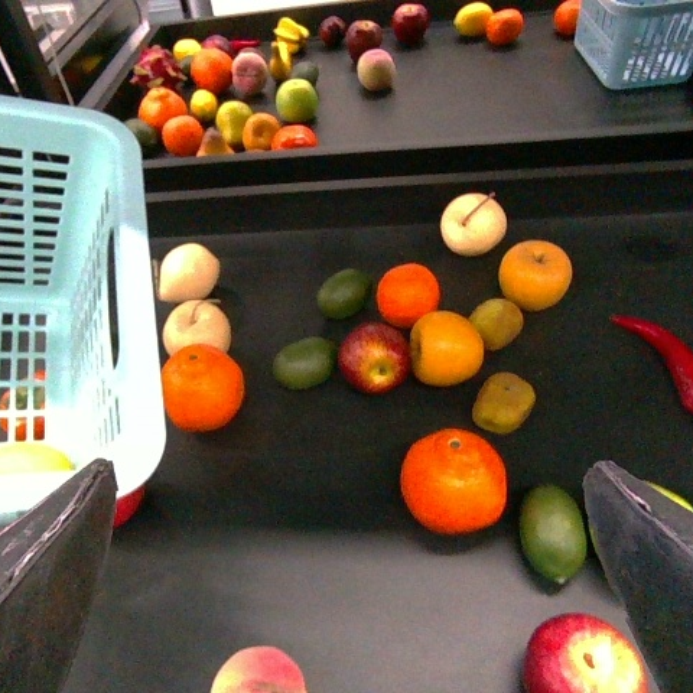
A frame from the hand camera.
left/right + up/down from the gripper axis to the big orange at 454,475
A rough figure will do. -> Right by 5 inches, then down by 11 inches
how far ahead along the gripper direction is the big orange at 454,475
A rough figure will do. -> Approximately 12 inches
